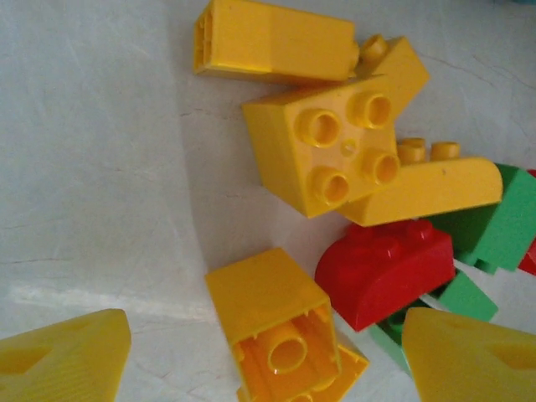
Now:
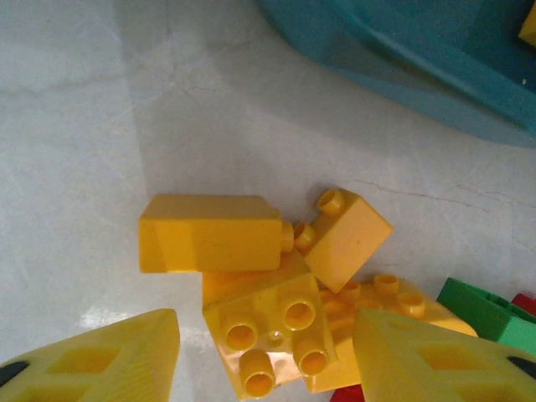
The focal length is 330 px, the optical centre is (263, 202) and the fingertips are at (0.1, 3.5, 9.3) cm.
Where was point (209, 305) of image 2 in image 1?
[289, 102]
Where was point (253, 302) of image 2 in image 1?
[332, 100]
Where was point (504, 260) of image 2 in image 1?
[501, 138]
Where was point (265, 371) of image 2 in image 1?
[343, 175]
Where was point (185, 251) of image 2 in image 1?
[261, 43]
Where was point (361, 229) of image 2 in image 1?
[403, 72]
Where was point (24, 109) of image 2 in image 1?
out of view
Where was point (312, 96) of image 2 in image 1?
out of view
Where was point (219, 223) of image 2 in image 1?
[297, 14]
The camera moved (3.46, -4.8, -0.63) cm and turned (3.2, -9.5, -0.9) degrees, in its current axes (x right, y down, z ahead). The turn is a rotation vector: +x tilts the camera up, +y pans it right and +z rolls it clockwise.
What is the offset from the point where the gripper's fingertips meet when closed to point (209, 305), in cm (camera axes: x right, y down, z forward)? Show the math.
Same point in image 1: (289, 102)
Lens distortion: small
With the camera's turn undone = (289, 102) rotated by (-3.2, 9.5, 0.9) degrees = (346, 120)
Disparity in y = 120 − 305 = -185 px
Pixels from centre = 120 − 202 = -82 px
Depth = (focal length × move down − pixels from centre × move ahead) / disparity = (330 × (-4.8) − (-82) × (-0.63)) / (-185) = (-1584 − 51.66) / (-185) = -1635.66 / (-185) = 8.8 cm
Right of the camera = (x − centre x) × depth / focal length = (209 − 263) × 8.8 / 330 = -1.4 cm
Down from the camera = (y − centre y) × depth / focal length = (305 − 202) × 8.8 / 330 = 2.7 cm
Offset = (right, down, depth) − fingertips = (-1.4, 2.7, 8.8) − (0.1, 3.5, 9.3) = (-1.5, -0.8, -0.5) cm
Between the fingers? yes
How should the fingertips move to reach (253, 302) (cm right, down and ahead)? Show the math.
Same point in image 1: (332, 100)
Lens distortion: small
With the camera's turn undone = (332, 100) rotated by (-3.2, 9.5, 0.9) degrees = (392, 117)
Disparity in y = 117 − 302 = -185 px
Pixels from centre = 117 − 202 = -85 px
Depth = (focal length × move down − pixels from centre × move ahead) / disparity = (330 × (-4.8) − (-85) × (-0.63)) / (-185) = (-1584 − 53.55) / (-185) = -1637.55 / (-185) = 8.9 cm
Right of the camera = (x − centre x) × depth / focal length = (253 − 263) × 8.9 / 330 = -0.3 cm
Down from the camera = (y − centre y) × depth / focal length = (302 − 202) × 8.9 / 330 = 2.7 cm
Offset = (right, down, depth) − fingertips = (-0.3, 2.7, 8.9) − (0.1, 3.5, 9.3) = (-0.4, -0.8, -0.4) cm
Between the fingers? yes
